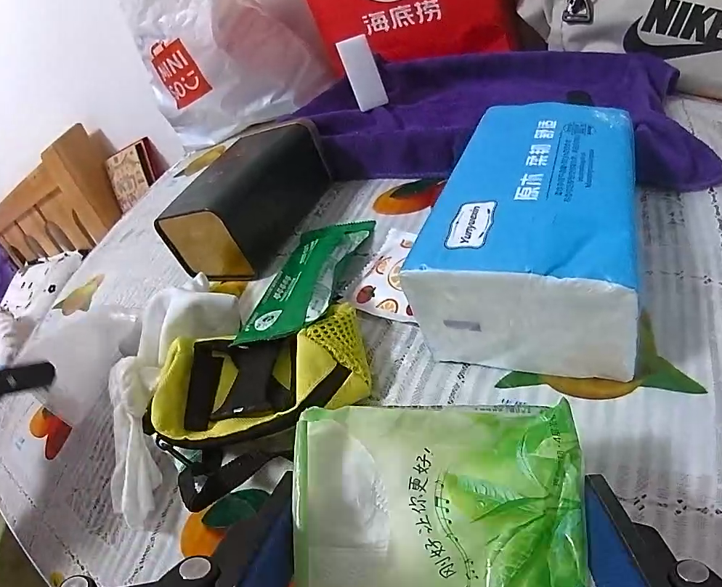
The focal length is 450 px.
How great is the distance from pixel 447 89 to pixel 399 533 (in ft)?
1.506

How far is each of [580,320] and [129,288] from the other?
383mm

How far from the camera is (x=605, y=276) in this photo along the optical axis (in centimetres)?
12.9

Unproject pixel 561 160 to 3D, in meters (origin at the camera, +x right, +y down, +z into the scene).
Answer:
(0.084, -0.061, 0.176)

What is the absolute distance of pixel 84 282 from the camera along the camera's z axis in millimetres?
456

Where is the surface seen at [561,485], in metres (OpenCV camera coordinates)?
(0.046, 0.044, 0.090)

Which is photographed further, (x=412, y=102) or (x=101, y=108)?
(x=101, y=108)

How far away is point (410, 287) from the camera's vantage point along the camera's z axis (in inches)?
6.61

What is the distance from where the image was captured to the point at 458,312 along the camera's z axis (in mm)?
166

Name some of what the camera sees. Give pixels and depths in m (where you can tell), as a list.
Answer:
- thin white sheet (78, 357)
- yellow bag (261, 378): 0.192 m
- dark box (246, 205): 0.284 m
- grey bag (688, 22): 0.277 m
- white block (362, 73): 0.413 m
- green packet (305, 291): 0.234 m

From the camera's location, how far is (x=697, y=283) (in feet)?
0.567

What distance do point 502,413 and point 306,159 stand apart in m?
0.275

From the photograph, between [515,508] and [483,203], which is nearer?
[515,508]

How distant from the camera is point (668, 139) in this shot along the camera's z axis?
0.717 ft

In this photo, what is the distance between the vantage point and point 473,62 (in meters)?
0.426

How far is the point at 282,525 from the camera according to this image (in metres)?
0.088

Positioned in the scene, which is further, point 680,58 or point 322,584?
point 680,58

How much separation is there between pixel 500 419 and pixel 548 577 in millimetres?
40
